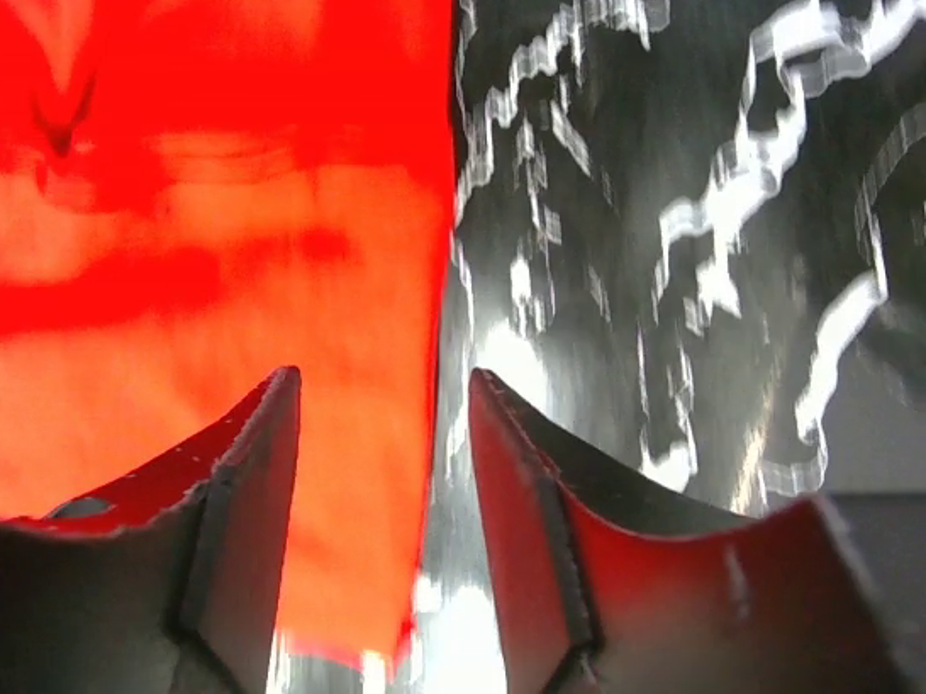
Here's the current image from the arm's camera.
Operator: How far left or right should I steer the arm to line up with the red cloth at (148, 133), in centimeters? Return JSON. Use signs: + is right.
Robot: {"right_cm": -7.3}
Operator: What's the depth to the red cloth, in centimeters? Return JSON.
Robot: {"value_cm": 20.6}
